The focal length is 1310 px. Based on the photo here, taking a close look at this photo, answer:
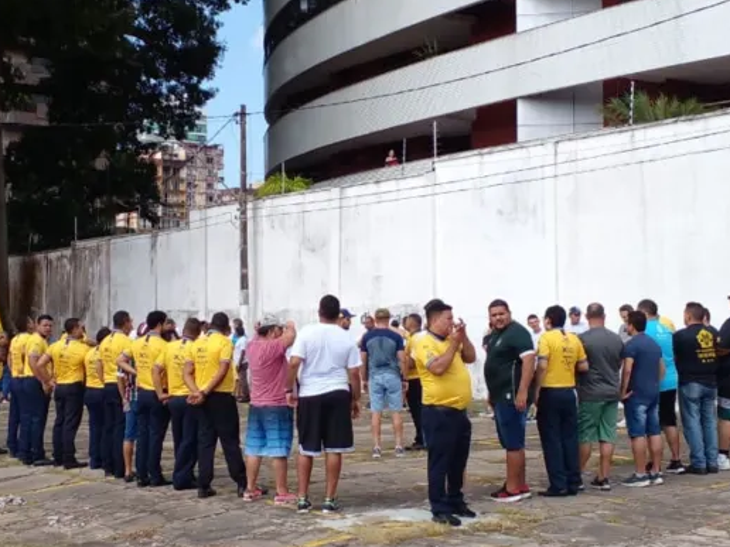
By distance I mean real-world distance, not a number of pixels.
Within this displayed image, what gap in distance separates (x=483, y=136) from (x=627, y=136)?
11.3m

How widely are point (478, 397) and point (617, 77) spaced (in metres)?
8.45

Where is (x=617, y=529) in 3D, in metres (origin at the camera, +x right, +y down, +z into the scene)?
(1.97, 2.00, 10.30)

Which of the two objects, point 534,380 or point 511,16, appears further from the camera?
point 511,16

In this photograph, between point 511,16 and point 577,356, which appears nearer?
point 577,356

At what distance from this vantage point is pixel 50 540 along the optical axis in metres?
11.2

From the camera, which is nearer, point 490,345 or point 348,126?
point 490,345

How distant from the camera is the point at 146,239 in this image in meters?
33.2

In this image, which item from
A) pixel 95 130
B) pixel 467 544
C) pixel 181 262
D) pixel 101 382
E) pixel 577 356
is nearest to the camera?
pixel 467 544

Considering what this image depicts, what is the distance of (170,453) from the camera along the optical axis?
53.8ft

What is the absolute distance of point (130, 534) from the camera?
11067mm

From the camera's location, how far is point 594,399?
11.9 m

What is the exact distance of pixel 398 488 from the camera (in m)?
12.8

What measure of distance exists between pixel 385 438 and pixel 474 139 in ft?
53.5

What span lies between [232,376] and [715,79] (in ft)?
64.4

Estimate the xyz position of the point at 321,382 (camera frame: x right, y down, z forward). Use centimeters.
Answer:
(-36, 92, 1105)

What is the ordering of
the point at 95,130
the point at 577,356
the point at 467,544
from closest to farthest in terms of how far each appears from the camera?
the point at 467,544 → the point at 577,356 → the point at 95,130

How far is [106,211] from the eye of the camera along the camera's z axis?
4197 cm

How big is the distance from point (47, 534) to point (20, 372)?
4.31m

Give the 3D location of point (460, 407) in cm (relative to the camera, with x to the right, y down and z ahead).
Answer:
(75, 106, 1039)

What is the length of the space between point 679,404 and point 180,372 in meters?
4.90

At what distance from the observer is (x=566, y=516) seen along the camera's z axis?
10877 mm

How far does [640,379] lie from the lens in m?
12.4
